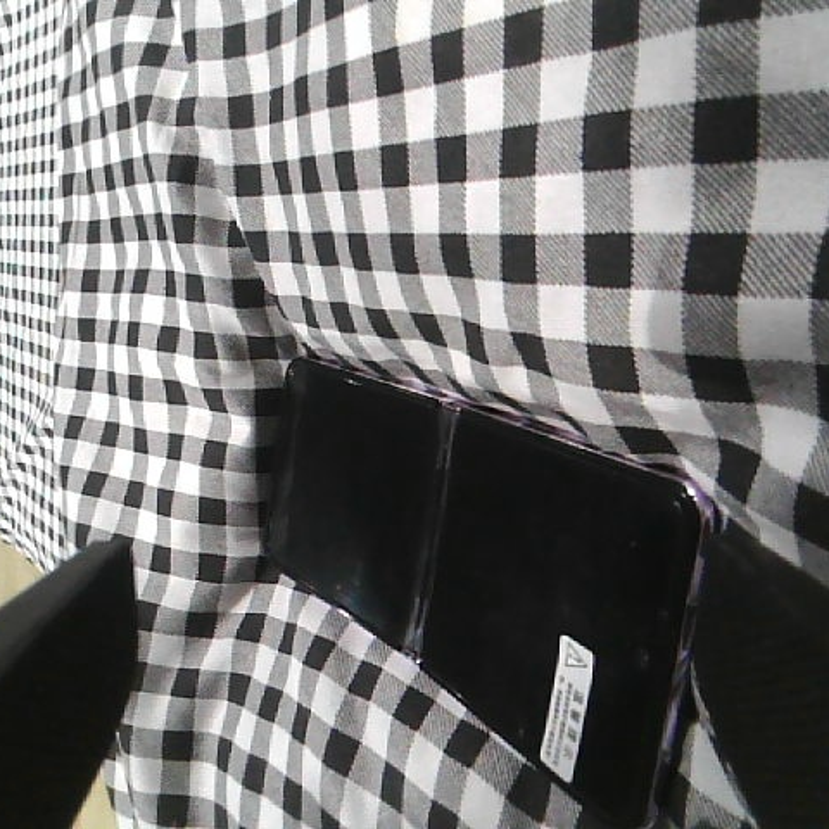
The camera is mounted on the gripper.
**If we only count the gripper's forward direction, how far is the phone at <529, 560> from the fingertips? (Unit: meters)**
Approximately 0.066 meters.

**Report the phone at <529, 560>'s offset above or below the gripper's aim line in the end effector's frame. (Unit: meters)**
0.036 meters down.

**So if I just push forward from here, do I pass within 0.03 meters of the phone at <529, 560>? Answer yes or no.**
No.

